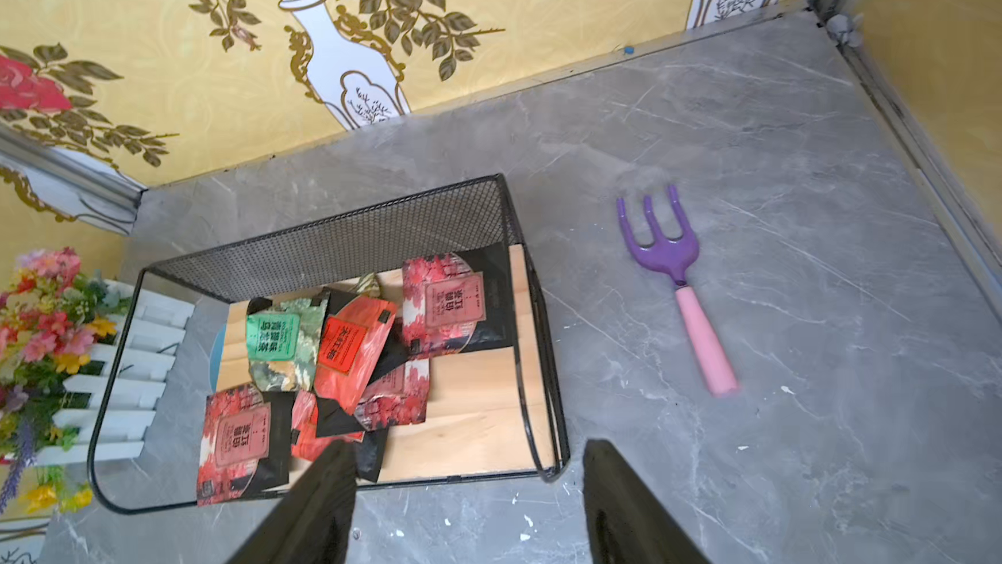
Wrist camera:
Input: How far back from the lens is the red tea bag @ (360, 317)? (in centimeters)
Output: 32.1 centimeters
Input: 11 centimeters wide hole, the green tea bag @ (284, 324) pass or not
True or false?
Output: true
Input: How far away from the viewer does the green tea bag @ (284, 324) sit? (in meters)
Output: 0.332 meters
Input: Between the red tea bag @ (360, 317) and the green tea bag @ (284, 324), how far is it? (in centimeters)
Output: 7.0 centimeters
